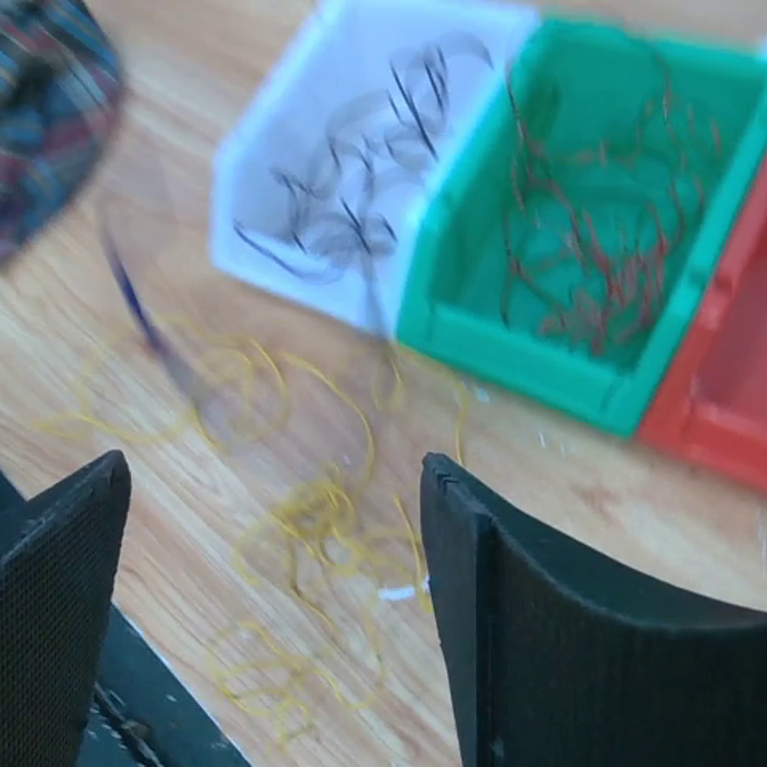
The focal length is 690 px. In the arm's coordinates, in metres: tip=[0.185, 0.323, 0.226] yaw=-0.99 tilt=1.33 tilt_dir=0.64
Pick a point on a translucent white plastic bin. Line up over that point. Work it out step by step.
Translucent white plastic bin: at (345, 104)
Where the gripper would land: (390, 604)
Offset right in the image ≈ -0.009 m
Offset up in the image ≈ 0.289 m
Image right, in the arm's axes = (cos(yaw), sin(yaw)) = (cos(-0.99), sin(-0.99)) = (0.549, -0.836)
Image up, in the arm's axes = (-sin(yaw), cos(yaw)) = (0.836, 0.549)
Move = offset right · image right + offset up · image up = -0.009 · (0.549, -0.836) + 0.289 · (0.836, 0.549) = (0.237, 0.166) m
New position = tip + move = (0.185, 0.323) + (0.237, 0.166) = (0.422, 0.489) m
Length of the move = √(0.237² + 0.166²) = 0.289 m
Lined up already (within 0.02 m)? 0.289 ≥ 0.02, so no
